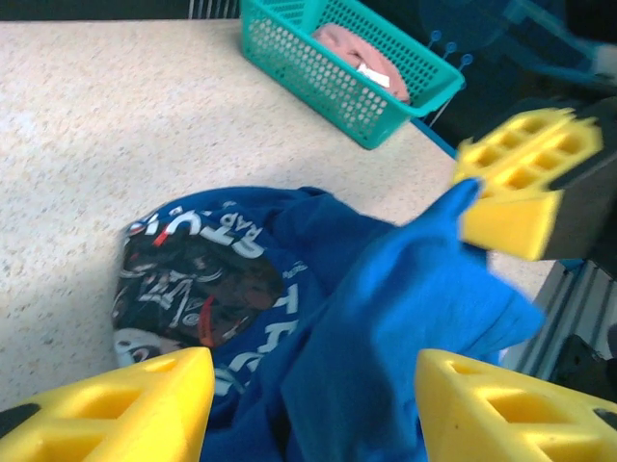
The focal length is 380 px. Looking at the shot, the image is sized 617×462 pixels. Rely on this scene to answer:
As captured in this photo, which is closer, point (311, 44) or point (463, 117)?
point (311, 44)

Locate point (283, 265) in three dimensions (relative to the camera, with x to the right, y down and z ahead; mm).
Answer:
(-20, 29, 311)

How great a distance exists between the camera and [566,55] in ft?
1.828

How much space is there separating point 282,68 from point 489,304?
552 millimetres

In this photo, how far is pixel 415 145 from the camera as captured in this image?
25.85 inches

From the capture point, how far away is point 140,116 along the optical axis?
1.482 ft

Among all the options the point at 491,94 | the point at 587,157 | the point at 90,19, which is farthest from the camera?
the point at 491,94

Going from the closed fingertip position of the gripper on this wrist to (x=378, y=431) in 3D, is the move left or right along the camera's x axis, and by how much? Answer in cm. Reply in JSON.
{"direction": "right", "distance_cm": 1.9}

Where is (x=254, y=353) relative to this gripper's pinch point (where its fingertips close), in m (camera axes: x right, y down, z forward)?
(-0.039, 0.050, 0.164)

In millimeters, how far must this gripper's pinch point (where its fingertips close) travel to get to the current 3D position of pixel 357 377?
26

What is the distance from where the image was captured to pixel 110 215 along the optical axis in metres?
0.356

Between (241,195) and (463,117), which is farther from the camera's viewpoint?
(463,117)

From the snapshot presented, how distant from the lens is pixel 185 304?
0.935 ft

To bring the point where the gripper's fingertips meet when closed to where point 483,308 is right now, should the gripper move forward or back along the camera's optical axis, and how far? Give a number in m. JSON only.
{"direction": "forward", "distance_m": 0.026}

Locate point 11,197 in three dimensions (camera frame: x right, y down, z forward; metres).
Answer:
(-0.265, -0.029, 0.330)

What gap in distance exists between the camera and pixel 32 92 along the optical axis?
0.414m

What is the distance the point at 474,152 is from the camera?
0.533 ft

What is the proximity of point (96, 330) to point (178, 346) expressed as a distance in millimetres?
84

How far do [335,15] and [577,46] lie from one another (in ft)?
1.342

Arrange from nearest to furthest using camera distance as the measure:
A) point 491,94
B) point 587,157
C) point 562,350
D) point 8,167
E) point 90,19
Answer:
1. point 587,157
2. point 8,167
3. point 562,350
4. point 90,19
5. point 491,94

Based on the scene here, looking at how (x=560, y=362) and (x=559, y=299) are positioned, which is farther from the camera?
(x=559, y=299)

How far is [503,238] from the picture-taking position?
149 millimetres

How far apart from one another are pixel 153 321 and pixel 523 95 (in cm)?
26.9

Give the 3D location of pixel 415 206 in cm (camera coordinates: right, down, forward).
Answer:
(15.6, -3.5, 54.5)

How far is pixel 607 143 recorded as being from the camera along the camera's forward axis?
0.135 metres

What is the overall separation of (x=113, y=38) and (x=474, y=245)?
581 millimetres

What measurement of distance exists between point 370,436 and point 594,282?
65.6 cm
